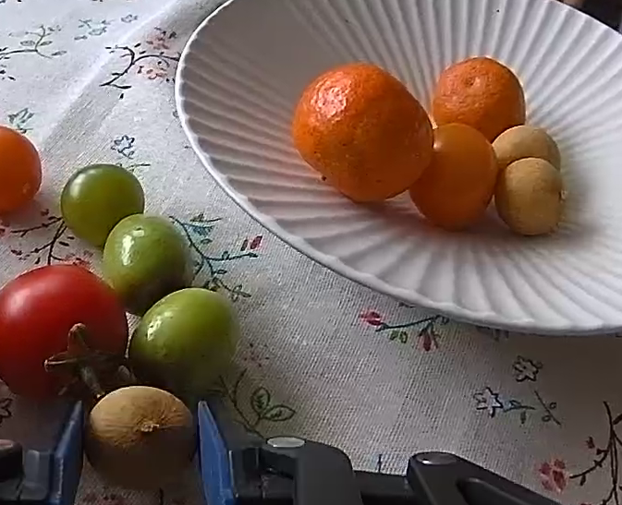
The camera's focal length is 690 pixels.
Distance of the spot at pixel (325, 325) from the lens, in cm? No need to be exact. 21 cm
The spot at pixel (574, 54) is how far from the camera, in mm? 287 mm
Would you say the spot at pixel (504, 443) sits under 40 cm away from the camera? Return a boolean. true
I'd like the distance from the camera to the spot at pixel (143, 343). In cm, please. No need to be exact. 17 cm
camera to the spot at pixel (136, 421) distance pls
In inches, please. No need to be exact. 5 in
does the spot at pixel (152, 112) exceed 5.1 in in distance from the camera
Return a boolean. true
